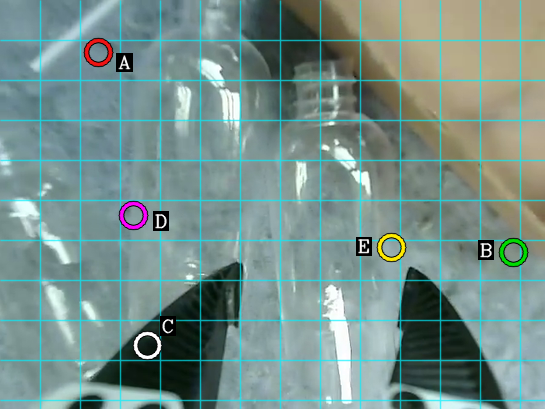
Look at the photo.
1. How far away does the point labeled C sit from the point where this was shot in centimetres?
8.8cm.
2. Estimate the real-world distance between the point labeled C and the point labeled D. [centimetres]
7.4cm.
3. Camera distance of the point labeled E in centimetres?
15.7cm.
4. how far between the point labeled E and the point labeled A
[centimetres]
13.2cm.
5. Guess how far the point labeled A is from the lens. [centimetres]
13.6cm.
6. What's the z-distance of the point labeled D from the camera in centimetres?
15.1cm.
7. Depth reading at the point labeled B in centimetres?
15.6cm.
